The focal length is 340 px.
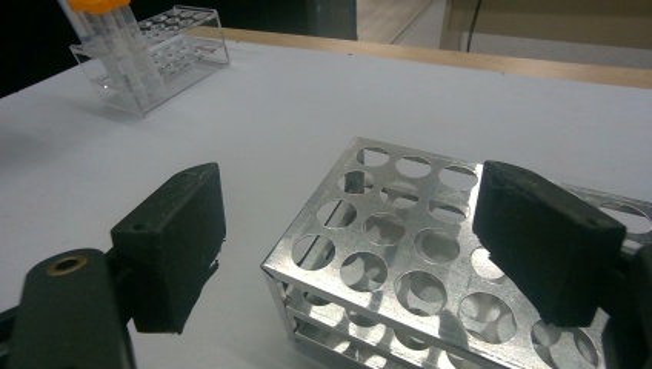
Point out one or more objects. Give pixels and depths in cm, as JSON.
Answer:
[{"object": "metal rack", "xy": [400, 262], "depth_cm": 13.5}]

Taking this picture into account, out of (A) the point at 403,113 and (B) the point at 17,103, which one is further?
(B) the point at 17,103

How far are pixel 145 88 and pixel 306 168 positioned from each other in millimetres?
230

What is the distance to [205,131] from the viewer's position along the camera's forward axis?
35.5cm

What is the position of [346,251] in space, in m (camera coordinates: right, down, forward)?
(0.009, 0.028, 0.142)

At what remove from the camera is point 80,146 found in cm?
35.1

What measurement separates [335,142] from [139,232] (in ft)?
0.878

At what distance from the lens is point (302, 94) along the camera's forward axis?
1.304 ft

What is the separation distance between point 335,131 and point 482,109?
0.153 metres

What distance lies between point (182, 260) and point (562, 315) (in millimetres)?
84

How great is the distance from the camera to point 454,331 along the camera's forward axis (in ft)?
0.375

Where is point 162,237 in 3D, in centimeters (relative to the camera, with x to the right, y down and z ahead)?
(-3.2, 1.1, 6.6)

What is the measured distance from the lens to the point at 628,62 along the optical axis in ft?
5.742

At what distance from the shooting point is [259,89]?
414 mm

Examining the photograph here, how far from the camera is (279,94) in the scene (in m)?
0.402

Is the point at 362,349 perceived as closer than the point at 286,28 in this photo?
Yes

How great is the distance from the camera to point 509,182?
0.277 feet

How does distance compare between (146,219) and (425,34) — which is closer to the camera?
(146,219)
